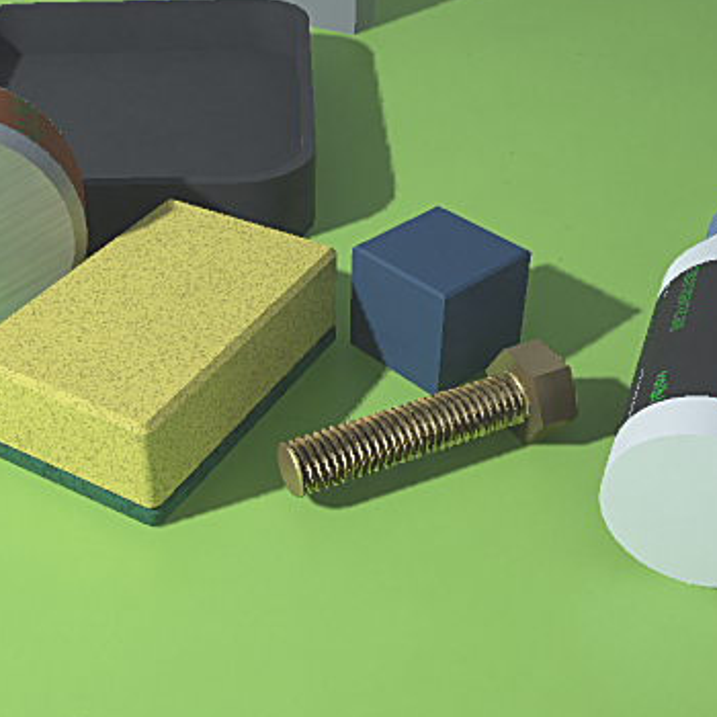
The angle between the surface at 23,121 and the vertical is 50°.
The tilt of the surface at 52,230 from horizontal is 90°.
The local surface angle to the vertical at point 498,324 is 0°.
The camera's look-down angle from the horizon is 37°.
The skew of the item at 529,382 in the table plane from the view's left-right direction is 28°.
